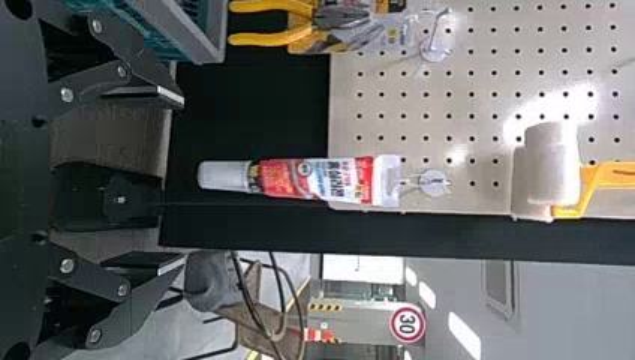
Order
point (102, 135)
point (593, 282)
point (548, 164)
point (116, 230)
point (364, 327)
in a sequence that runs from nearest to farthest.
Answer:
point (548, 164)
point (102, 135)
point (116, 230)
point (593, 282)
point (364, 327)

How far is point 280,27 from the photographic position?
1.691ft

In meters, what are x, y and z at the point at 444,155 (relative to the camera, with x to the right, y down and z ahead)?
(0.157, -0.030, 0.420)

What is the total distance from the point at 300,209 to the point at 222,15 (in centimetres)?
26.9

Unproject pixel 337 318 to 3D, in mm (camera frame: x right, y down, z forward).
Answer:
(220, 2042, 4723)

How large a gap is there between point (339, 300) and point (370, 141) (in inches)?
187.99

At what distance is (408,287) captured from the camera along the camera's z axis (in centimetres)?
463.6

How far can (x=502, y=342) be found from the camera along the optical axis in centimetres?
328.8

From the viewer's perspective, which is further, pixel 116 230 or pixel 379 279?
pixel 379 279

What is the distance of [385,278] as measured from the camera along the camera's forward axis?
4807mm

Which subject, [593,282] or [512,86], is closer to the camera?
[512,86]

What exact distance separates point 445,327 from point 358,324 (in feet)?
3.990

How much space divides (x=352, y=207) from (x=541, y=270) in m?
3.627

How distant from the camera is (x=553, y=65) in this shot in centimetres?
41.6

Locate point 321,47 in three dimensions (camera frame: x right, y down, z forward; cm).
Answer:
(-0.2, -15.0, 37.2)

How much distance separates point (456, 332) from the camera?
3.910 metres

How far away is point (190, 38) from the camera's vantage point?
12.50 inches

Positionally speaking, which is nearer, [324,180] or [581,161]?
[324,180]

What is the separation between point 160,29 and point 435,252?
41.7 centimetres

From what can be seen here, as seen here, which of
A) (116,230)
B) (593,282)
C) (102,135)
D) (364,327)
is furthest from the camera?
(364,327)

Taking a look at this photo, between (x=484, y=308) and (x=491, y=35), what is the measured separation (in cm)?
393.3

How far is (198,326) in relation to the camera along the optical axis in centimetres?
204.4

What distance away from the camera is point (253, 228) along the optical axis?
0.488 metres
